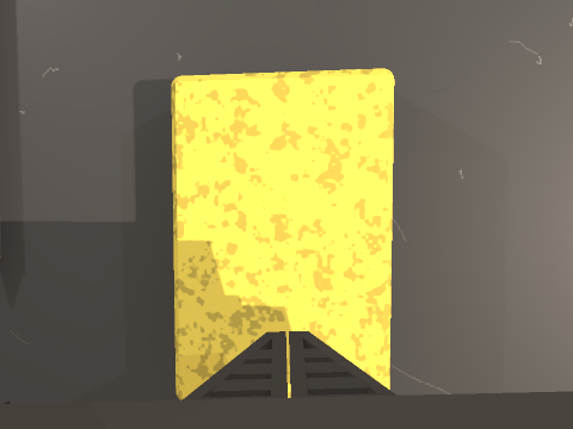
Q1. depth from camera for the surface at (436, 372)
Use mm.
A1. Approximately 161 mm

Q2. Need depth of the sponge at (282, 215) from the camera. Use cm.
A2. Approximately 13.9 cm

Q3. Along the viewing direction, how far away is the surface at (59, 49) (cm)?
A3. Approximately 17.3 cm

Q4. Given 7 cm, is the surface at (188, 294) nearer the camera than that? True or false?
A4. False

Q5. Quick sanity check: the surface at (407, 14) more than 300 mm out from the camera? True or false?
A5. False

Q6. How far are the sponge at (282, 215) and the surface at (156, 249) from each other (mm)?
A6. Approximately 56 mm

